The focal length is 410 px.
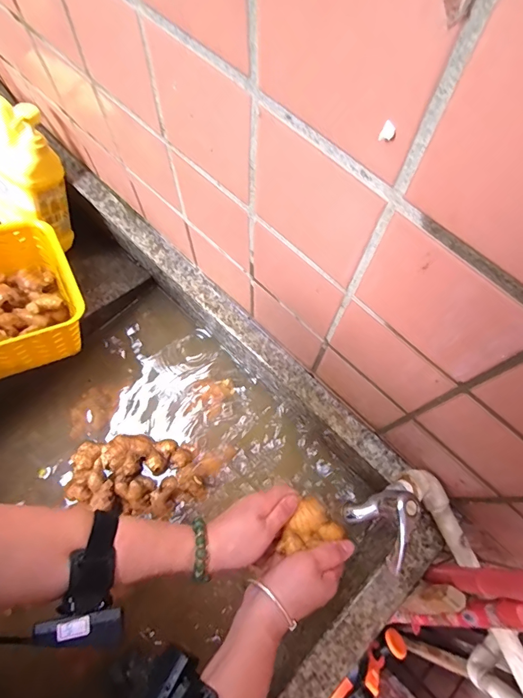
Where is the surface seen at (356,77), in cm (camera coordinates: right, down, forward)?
(4.2, -12.0, 18.3)

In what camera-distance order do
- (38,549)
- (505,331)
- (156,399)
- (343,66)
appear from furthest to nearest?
1. (156,399)
2. (38,549)
3. (505,331)
4. (343,66)

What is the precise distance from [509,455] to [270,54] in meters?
0.318

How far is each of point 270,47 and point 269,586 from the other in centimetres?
42.4

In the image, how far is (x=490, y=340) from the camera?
9.28 inches

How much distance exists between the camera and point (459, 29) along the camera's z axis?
0.141 meters

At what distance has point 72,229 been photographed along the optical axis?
2.204 feet

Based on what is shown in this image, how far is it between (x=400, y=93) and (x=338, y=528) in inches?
16.24

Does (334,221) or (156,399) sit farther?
(156,399)

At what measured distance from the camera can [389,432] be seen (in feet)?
1.502

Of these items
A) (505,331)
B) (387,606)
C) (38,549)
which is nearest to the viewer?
(505,331)

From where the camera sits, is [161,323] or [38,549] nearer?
[38,549]

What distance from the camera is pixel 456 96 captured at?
6.17 inches

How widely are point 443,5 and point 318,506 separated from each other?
1.384 ft

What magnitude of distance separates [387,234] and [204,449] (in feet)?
1.627

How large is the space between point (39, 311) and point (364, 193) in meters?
0.543

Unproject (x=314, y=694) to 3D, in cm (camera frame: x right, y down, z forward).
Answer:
(5.2, 34.0, 40.8)

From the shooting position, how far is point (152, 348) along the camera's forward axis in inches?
28.42

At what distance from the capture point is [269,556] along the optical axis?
44.7cm

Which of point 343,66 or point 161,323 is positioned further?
point 161,323

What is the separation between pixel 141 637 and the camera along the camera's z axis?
1.859ft

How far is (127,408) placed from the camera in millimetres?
675

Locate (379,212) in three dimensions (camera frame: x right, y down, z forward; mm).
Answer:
(66, -76, 231)
